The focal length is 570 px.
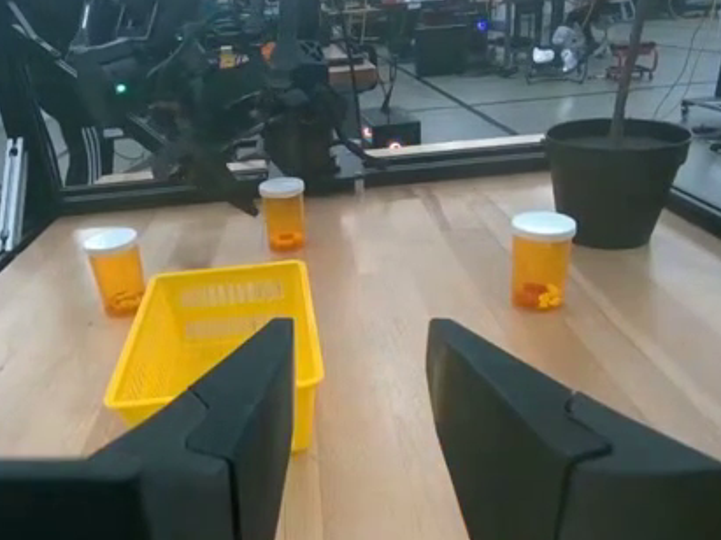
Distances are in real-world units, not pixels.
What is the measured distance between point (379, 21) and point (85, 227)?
3788 millimetres

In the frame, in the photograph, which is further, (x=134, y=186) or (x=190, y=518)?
(x=134, y=186)

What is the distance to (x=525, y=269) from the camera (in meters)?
0.446

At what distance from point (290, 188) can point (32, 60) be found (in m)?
0.365

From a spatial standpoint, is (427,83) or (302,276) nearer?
(302,276)

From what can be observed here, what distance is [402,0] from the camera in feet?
13.178

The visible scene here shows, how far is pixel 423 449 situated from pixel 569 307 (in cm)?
19.6

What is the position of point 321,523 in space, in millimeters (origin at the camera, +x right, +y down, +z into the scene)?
(-19, 124, 279)

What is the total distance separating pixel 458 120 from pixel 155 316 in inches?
132.80

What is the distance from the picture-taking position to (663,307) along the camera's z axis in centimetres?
45.1

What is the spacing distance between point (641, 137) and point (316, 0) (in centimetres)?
37.0

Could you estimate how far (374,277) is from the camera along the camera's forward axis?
0.518 metres

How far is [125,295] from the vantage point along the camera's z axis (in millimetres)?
468

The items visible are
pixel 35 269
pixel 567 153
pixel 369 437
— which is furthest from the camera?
pixel 35 269

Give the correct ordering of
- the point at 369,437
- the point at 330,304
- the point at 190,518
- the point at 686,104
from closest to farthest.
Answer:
the point at 190,518, the point at 369,437, the point at 330,304, the point at 686,104

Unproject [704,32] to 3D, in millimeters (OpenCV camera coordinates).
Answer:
(2523, -1755, 4361)

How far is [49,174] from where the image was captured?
69.0 centimetres

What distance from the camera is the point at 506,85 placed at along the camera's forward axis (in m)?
4.375

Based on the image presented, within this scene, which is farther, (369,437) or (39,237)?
(39,237)

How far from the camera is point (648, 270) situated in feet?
1.657

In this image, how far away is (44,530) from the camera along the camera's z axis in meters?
0.034

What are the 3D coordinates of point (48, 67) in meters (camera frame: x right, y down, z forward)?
(-0.371, -0.240, 0.640)

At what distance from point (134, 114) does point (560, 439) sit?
0.551 m
